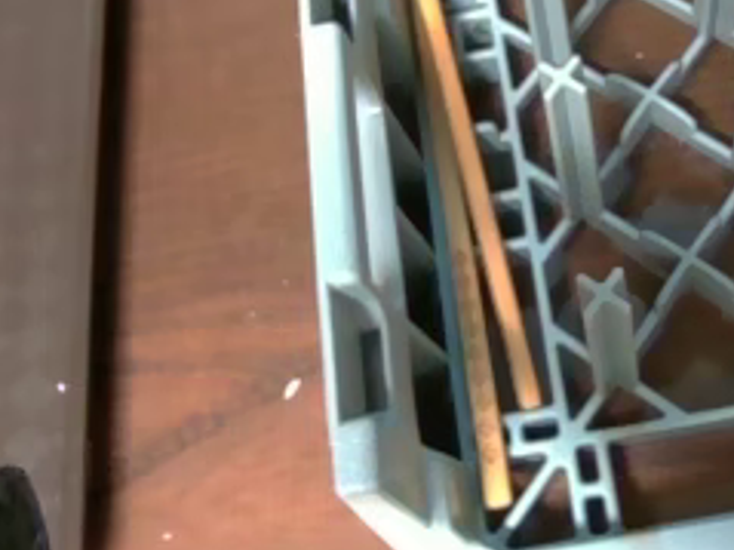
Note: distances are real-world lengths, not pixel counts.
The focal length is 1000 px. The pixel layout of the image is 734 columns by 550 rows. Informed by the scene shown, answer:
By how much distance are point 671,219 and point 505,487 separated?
9.7cm

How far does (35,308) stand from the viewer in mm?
349

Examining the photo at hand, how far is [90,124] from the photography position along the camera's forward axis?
0.364m

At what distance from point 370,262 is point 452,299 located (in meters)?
0.058

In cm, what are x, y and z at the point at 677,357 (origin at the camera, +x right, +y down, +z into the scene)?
(9.0, 2.4, 28.2)

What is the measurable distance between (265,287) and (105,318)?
0.054 m

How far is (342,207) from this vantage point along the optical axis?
0.220m

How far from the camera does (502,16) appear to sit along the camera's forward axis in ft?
1.079

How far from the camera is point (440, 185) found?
1.000 ft

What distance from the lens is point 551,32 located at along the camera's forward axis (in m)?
0.295

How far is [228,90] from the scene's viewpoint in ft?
1.177

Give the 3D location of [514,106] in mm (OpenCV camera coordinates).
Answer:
(47, -53, 309)

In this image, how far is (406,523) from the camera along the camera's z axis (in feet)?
0.729

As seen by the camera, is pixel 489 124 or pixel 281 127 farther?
pixel 281 127

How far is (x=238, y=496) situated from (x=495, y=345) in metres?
0.090

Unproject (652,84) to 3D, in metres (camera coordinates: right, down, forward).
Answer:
(0.094, -0.062, 0.313)

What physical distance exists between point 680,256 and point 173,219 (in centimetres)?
17.0

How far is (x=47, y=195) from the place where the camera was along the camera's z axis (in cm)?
36.2

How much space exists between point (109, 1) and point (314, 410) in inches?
7.05
